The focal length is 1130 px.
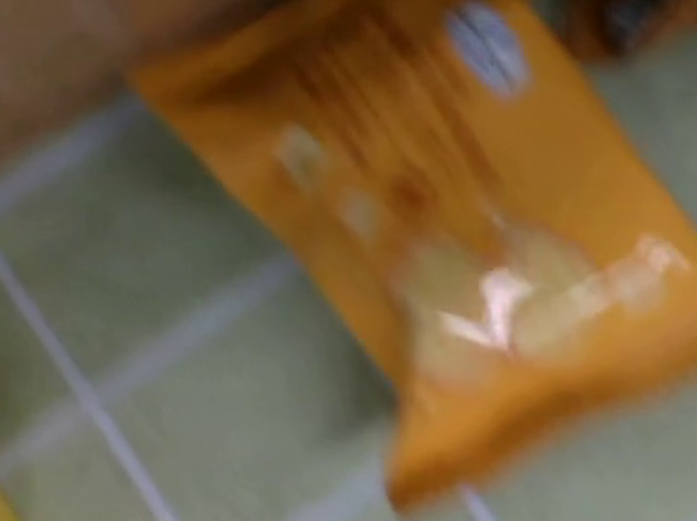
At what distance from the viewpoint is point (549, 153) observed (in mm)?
185

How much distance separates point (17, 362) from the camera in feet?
0.70

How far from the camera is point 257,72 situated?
0.638 feet

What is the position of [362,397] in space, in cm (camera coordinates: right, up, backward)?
(0.3, -2.5, -21.0)

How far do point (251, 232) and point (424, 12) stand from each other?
53mm

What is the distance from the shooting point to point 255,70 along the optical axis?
7.67 inches

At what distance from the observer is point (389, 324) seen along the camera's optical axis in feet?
0.63

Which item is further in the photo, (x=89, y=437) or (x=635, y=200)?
(x=89, y=437)

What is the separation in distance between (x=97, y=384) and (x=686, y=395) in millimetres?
108

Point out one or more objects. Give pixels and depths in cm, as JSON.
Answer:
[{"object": "small orange snack pack", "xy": [468, 243], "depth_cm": 18.4}]

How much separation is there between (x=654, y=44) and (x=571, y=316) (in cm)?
5.9

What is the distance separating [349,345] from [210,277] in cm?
2.9

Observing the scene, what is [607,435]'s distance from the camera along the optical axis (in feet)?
0.68

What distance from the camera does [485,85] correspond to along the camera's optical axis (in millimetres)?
185

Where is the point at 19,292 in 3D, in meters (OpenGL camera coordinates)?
(-0.062, -0.006, -0.216)

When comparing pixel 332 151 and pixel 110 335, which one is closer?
pixel 332 151

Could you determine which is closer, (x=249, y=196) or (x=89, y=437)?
(x=249, y=196)

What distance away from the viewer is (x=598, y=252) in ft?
0.61
